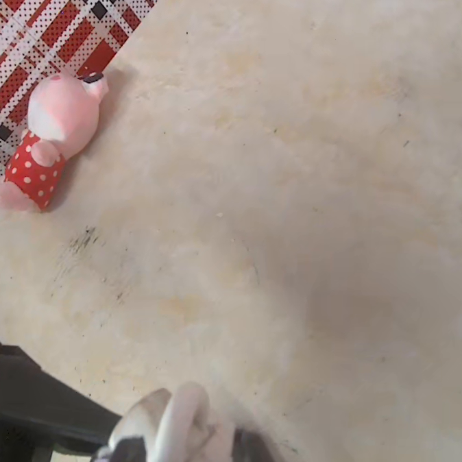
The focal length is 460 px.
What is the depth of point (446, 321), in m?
0.346
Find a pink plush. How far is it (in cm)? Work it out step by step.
Position in the image: (66, 99)
Edges: (20, 210), (77, 79)
Apparent size = √((77 − 20)² + (210 − 79)²) = 143 px
Physical size ≈ 17.2 cm
Distance from the camera = focal length × physical size ÷ apparent size = 460 × 17.2 ÷ 143 = 55.3 cm
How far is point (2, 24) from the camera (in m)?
0.632
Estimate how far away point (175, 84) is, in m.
0.596
